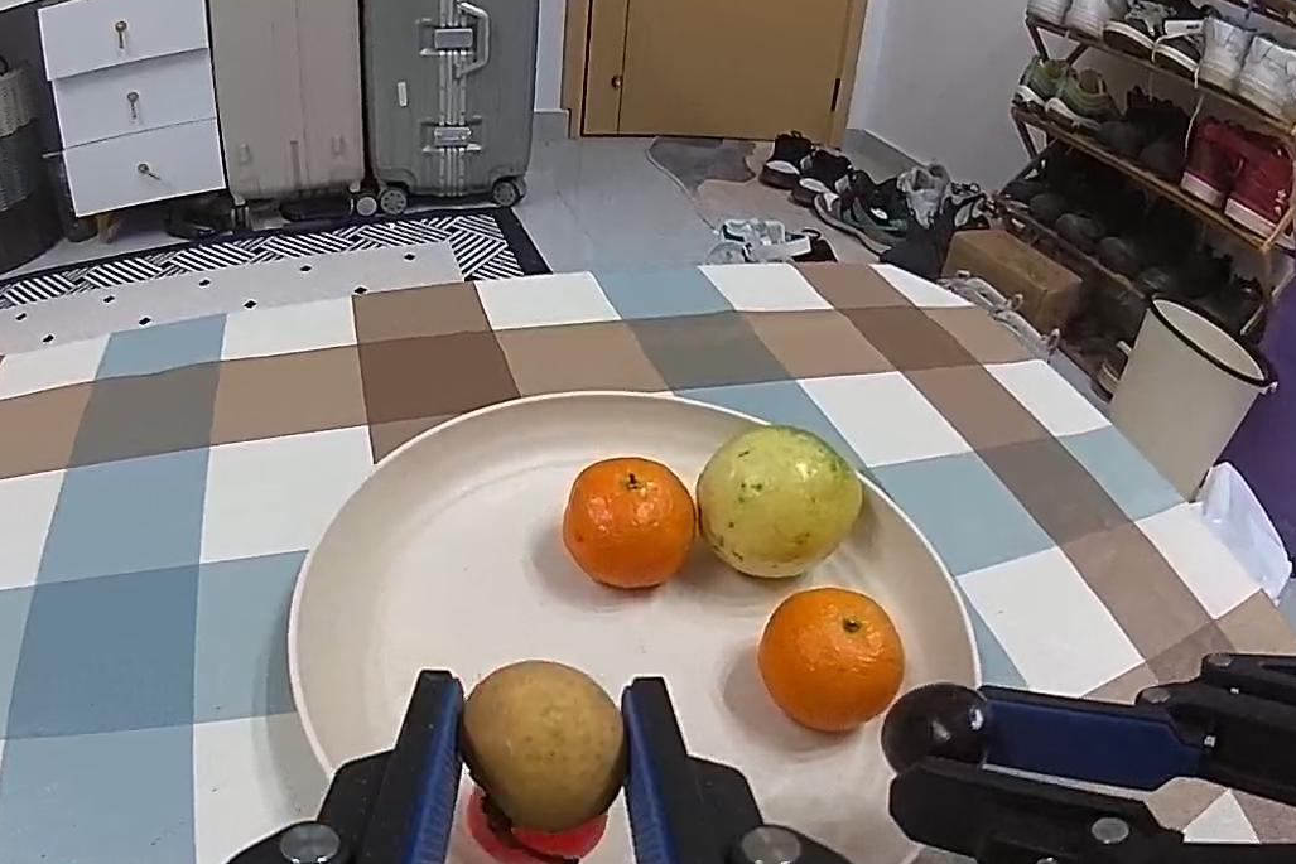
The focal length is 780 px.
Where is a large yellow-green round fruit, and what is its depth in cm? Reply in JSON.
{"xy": [776, 498], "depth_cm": 25.1}
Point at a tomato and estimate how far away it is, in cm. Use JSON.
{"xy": [516, 852], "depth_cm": 18.3}
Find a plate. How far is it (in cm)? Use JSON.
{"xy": [439, 561], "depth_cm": 27.4}
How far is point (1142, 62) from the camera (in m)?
1.034
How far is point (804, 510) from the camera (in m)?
0.250
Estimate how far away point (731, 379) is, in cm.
38.8
